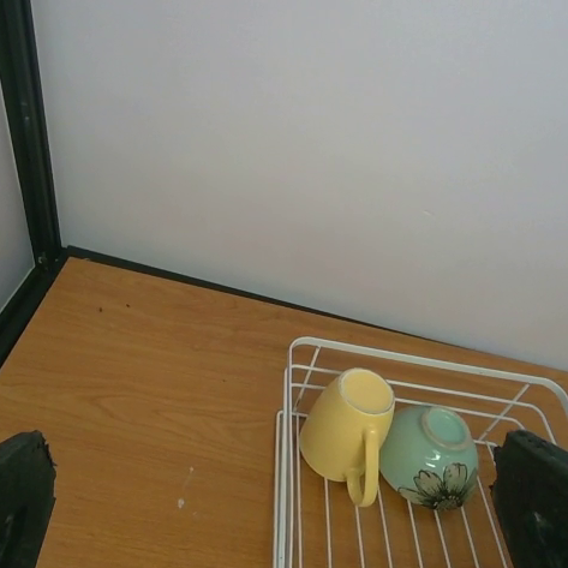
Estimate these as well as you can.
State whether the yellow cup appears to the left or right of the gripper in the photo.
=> right
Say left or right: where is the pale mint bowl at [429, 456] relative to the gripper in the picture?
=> right
